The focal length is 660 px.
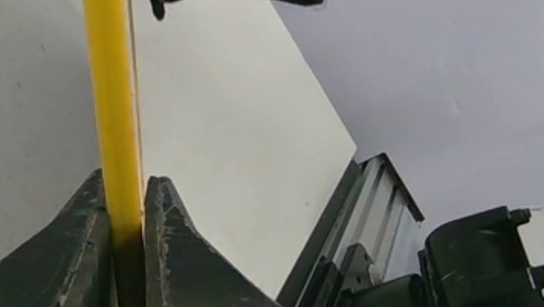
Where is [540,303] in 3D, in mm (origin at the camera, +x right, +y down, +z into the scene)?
(164, 93, 452)

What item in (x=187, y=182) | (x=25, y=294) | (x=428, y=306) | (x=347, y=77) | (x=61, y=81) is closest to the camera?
(x=25, y=294)

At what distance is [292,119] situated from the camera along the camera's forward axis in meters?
0.636

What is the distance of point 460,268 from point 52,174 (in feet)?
0.946

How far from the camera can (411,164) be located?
805mm

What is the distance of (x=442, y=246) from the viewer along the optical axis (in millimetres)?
495

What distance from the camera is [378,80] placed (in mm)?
776

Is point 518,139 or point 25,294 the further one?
point 518,139

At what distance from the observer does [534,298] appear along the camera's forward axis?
1.482ft

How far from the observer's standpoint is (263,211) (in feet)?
1.676

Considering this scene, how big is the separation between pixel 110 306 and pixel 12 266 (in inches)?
1.05

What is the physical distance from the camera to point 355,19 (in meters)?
0.757

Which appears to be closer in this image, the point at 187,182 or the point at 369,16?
the point at 187,182

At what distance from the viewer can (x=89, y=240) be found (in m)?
0.100

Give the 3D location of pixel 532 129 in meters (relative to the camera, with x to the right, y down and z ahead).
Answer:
(0.271, -0.028, 0.755)

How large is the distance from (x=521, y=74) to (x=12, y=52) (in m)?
0.560

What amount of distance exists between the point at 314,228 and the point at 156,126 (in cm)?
19.6

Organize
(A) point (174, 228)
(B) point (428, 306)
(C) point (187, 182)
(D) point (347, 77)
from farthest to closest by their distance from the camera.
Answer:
(D) point (347, 77)
(B) point (428, 306)
(C) point (187, 182)
(A) point (174, 228)

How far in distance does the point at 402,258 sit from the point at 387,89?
189 mm

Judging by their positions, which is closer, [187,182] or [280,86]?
[187,182]

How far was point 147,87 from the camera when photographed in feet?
1.454

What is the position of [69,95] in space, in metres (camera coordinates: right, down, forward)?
(-0.117, -0.033, 0.369)

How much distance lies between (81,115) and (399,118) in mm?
487
